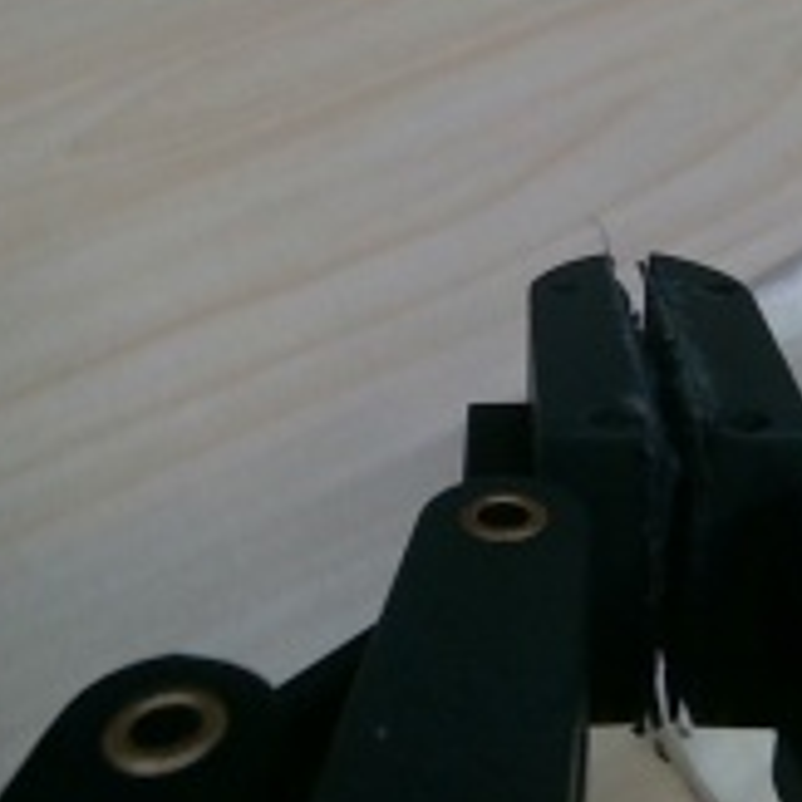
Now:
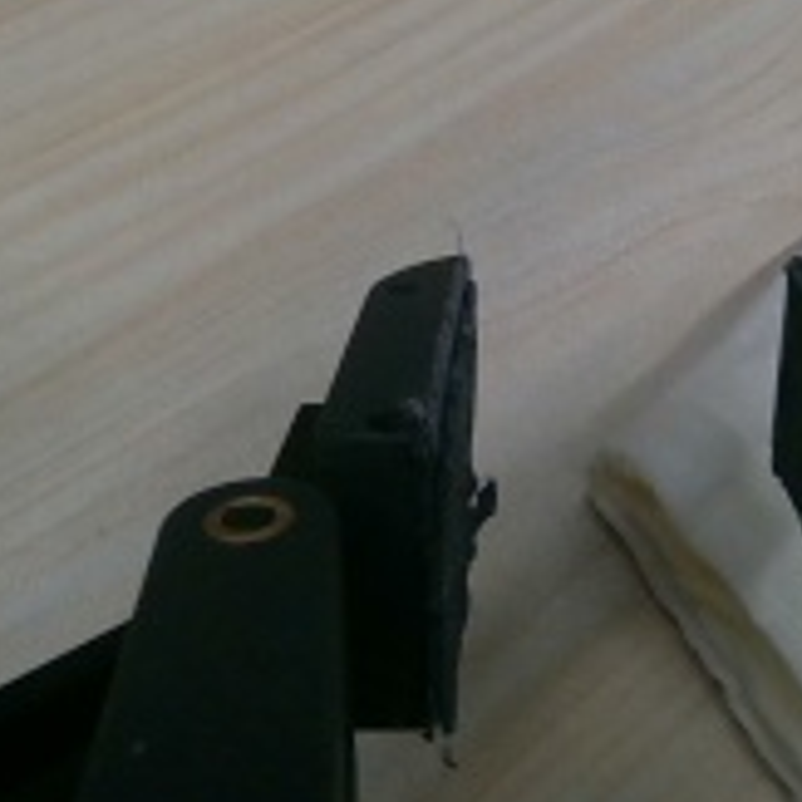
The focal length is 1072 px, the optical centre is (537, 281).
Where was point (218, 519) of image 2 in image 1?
on the gripper
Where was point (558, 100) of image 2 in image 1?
hidden
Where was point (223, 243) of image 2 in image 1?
hidden
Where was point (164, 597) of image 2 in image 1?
on the gripper
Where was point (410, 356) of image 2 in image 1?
on the gripper
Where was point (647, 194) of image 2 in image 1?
out of view
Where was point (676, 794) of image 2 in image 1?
out of view
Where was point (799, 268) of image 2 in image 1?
on the gripper
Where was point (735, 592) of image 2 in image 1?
out of view
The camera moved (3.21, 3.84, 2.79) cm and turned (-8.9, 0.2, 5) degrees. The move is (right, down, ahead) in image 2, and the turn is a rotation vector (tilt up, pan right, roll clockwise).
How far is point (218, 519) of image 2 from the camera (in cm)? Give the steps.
Same point in image 1: it moves with the camera, so can't triangulate
Depth by eye ≈ 6.9 cm
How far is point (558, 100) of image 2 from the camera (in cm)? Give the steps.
Same point in image 1: hidden, so can't triangulate
Depth by eye ≈ 15.3 cm
